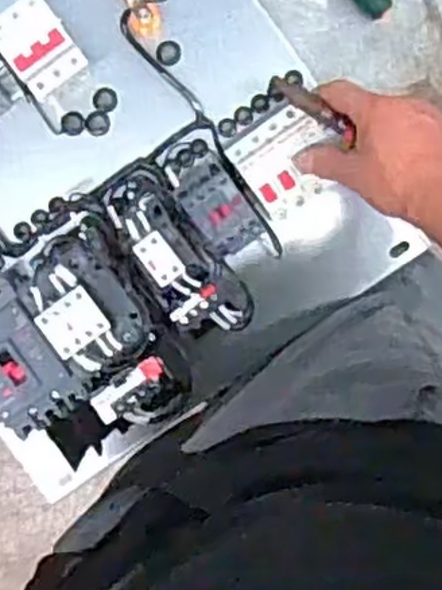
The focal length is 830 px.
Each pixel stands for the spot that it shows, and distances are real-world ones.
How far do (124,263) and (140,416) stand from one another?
12.0 cm

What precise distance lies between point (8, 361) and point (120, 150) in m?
0.214

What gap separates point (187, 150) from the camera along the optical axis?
2.426 ft

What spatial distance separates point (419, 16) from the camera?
2.418 feet

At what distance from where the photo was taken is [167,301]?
0.659 meters

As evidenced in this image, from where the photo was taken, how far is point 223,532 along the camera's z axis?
433 millimetres

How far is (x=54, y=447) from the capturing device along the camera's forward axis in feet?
2.448

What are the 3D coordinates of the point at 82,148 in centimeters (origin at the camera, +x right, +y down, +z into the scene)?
(-12.5, -13.3, 74.4)

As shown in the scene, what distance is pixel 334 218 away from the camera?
0.753 metres

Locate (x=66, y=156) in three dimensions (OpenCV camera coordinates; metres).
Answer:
(-0.140, -0.125, 0.742)

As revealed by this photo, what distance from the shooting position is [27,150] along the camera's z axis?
732mm

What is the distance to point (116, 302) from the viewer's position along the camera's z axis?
64.5 cm

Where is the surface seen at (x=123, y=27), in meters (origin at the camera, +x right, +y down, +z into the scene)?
(-0.086, -0.237, 0.724)

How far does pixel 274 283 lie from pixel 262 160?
112 mm

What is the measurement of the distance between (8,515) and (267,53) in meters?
0.981

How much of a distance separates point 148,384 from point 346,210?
0.247m

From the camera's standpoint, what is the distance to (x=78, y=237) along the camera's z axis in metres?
0.666

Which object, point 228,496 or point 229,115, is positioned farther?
point 229,115

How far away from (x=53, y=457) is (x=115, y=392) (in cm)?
14.9

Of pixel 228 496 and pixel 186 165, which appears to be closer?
pixel 228 496
